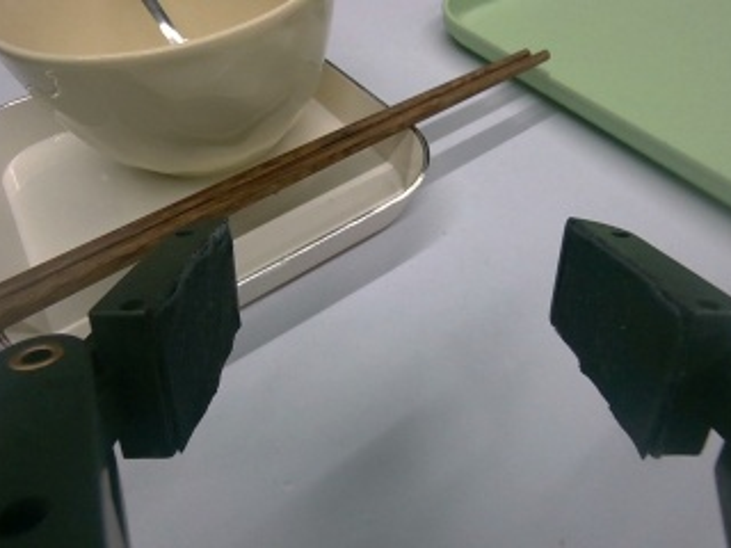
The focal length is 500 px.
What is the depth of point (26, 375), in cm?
6.5
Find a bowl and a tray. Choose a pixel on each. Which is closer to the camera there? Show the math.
Bowl: pixel (186, 108), depth ≈ 15.2 cm
Tray: pixel (46, 195), depth ≈ 20.0 cm
Compare the depths: 15.2 < 20.0
Answer: bowl
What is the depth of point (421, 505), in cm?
12.2
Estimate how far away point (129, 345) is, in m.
0.072
